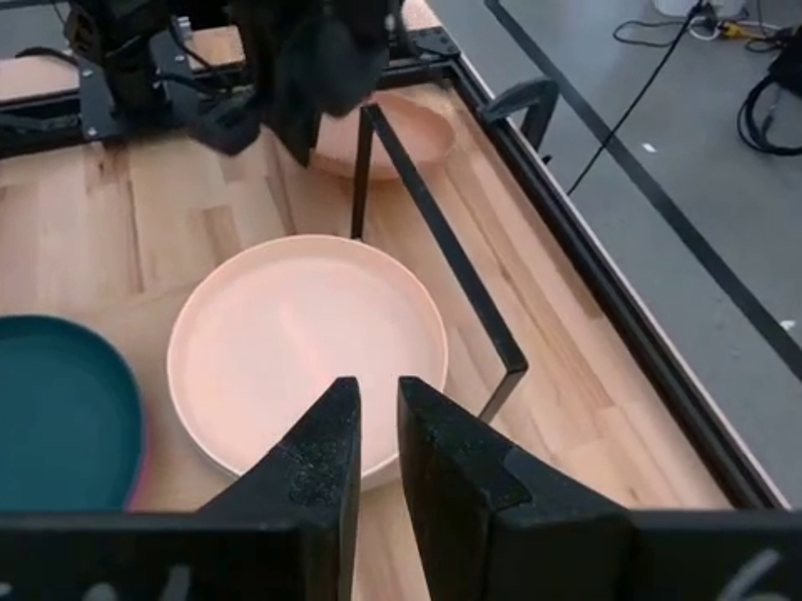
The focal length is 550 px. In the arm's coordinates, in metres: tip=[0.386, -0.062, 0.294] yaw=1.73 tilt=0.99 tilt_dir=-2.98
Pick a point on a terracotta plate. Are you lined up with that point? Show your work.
Terracotta plate: pixel (311, 311)
Spot straight below the gripper: below the picture
Gap right in the picture ≈ -0.028 m
Gap up in the picture ≈ 0.190 m
Picture right, in the arm's axes = (cos(yaw), sin(yaw)) = (cos(1.73), sin(1.73)) = (-0.159, 0.987)
Picture up, in the arm's axes = (-sin(yaw), cos(yaw)) = (-0.987, -0.159)
Move = gap right * picture right + gap up * picture up = -0.028 * (-0.159, 0.987) + 0.190 * (-0.987, -0.159) = (-0.183, -0.058) m
Goal = tip + move = (0.386, -0.062) + (-0.183, -0.058) = (0.203, -0.120) m
Length of the move = sqrt((-0.183)^2 + (-0.058)^2) = 0.192 m
Lined up (within 0.02 m)? 0.192 >= 0.02, so no
